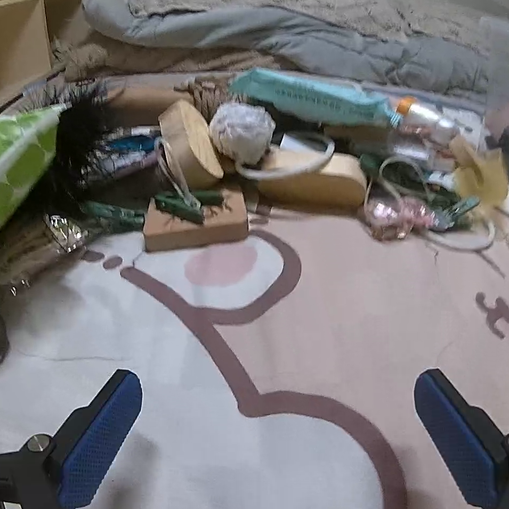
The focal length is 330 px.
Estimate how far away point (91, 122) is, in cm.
19.7
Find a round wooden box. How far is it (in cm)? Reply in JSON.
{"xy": [190, 143], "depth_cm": 21.8}
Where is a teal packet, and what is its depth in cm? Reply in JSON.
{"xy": [310, 98], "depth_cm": 23.1}
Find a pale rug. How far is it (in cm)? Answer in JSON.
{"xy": [305, 320], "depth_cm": 17.8}
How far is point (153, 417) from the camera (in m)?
0.135
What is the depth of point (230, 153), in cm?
24.1
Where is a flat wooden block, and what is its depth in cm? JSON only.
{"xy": [196, 231], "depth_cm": 21.4}
